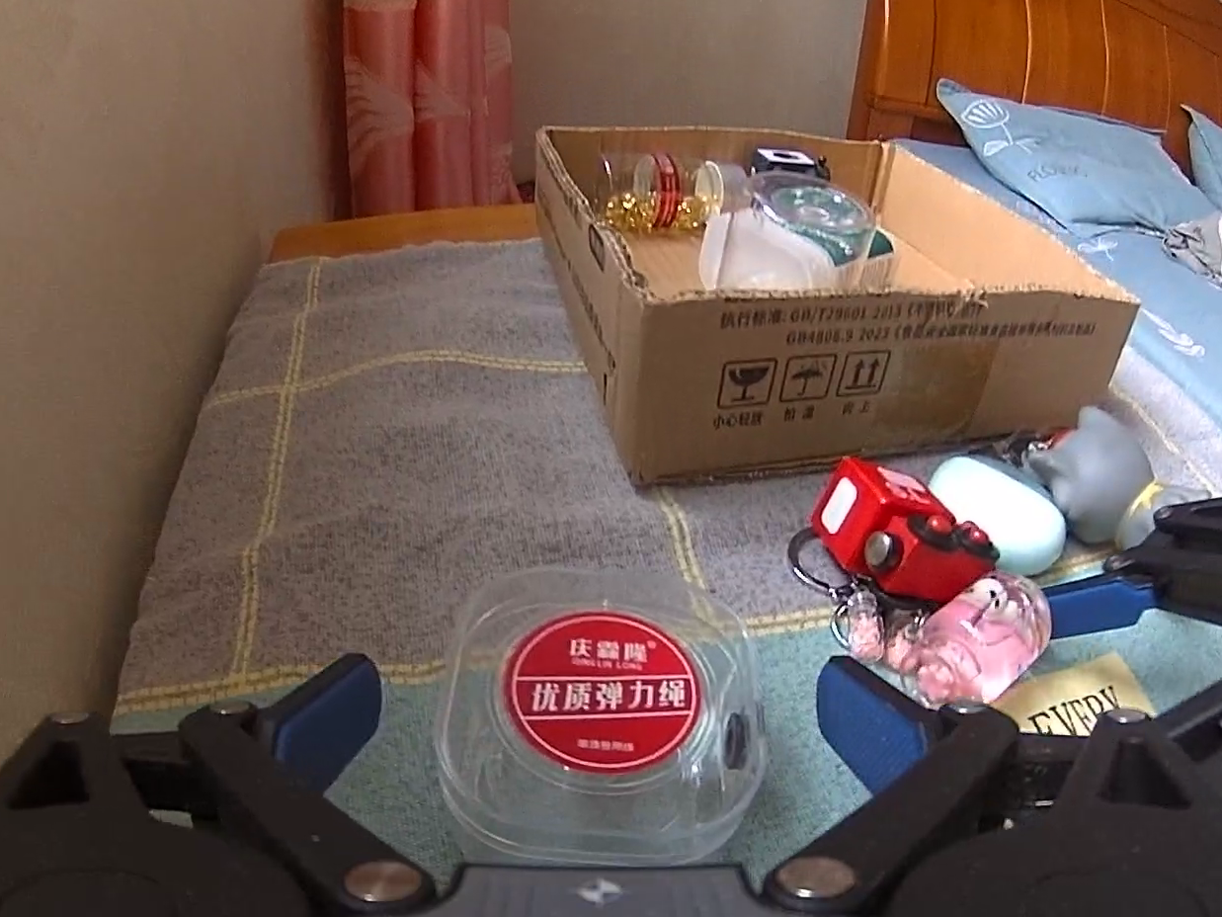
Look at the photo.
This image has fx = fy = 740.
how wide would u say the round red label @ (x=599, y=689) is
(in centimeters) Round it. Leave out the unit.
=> 4
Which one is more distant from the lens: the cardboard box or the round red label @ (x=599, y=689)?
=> cardboard box
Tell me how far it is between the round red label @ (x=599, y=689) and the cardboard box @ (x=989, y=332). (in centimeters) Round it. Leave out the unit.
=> 21
